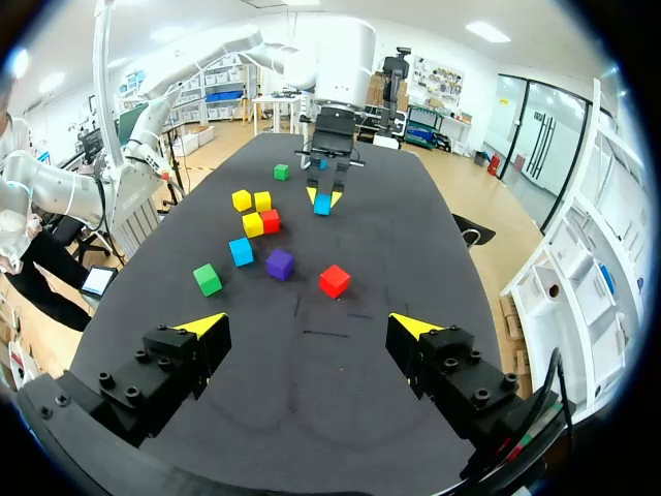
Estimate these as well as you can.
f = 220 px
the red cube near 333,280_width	4.2 cm
